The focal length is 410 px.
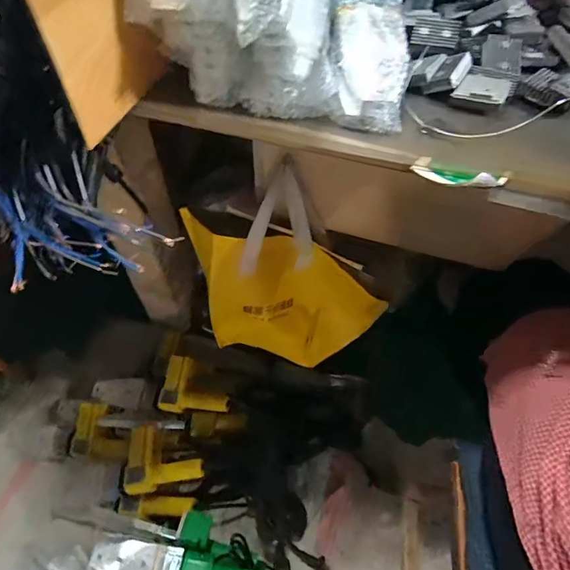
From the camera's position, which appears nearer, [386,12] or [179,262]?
[386,12]

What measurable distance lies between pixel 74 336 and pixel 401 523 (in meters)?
0.86

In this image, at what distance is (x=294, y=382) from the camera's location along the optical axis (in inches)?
40.06

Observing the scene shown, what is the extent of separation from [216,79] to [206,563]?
756mm

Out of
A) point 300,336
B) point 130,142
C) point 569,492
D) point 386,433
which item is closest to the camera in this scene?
point 569,492

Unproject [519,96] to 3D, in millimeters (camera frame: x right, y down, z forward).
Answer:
(217, -176, 380)

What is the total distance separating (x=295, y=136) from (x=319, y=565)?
816mm

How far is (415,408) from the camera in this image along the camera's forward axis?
1.00 meters

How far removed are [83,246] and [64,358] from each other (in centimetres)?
71.3

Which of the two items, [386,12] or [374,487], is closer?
[386,12]

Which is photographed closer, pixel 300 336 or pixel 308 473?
pixel 300 336

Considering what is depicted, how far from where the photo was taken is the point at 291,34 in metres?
0.30

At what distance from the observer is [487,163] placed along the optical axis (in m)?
0.34

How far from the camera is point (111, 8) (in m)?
0.30

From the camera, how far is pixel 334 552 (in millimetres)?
837

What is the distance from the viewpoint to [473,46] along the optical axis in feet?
1.39

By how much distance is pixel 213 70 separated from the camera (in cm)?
35.8

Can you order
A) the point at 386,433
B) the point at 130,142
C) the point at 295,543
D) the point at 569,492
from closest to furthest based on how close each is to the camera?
the point at 569,492, the point at 130,142, the point at 295,543, the point at 386,433

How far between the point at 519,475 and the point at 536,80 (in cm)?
36.2

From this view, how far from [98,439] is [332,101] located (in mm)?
834

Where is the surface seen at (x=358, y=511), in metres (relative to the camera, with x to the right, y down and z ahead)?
(0.152, 0.468, 0.878)

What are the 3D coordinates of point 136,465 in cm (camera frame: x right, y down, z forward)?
(-27.8, 33.6, 78.3)

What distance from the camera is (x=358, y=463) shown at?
919 millimetres
